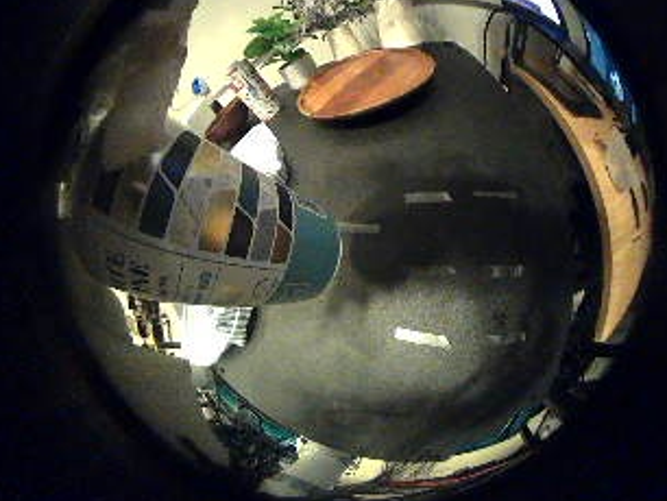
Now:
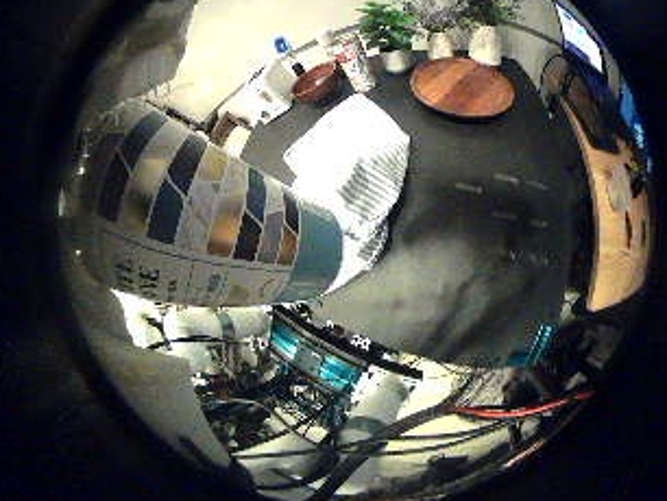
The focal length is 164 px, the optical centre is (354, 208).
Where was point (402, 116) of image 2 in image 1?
[295, 139]
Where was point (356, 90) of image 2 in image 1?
[260, 119]
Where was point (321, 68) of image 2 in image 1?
[234, 103]
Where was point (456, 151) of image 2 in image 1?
[344, 172]
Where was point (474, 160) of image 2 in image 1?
[369, 179]
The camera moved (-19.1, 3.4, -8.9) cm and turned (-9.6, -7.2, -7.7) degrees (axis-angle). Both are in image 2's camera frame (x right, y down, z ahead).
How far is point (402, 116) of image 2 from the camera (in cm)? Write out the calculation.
In image 1: (295, 139)
Lens distortion: too large to triangulate
Estimated depth ≈ 38.0 cm
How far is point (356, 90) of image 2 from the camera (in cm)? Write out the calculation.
In image 1: (260, 119)
Lens distortion: too large to triangulate
Estimated depth ≈ 47.2 cm
